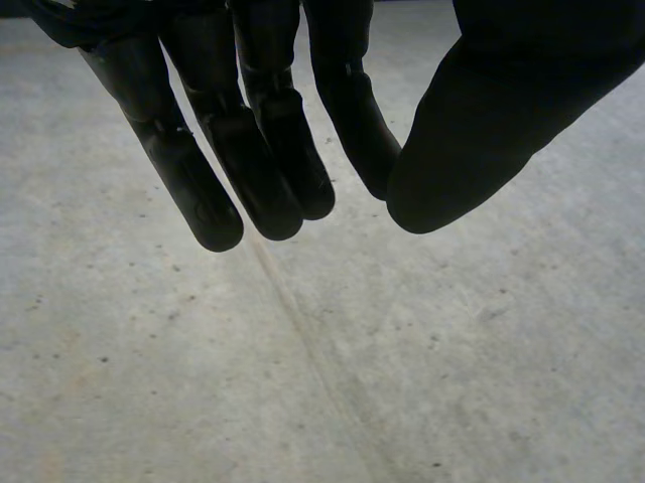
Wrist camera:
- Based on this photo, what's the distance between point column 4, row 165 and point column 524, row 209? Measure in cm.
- 104.7 cm
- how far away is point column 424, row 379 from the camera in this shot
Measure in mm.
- 591 mm
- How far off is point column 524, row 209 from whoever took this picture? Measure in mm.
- 869 mm
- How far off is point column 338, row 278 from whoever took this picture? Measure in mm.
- 681 mm
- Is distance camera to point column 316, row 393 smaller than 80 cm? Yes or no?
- Yes
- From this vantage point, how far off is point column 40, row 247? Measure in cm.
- 63.2 cm
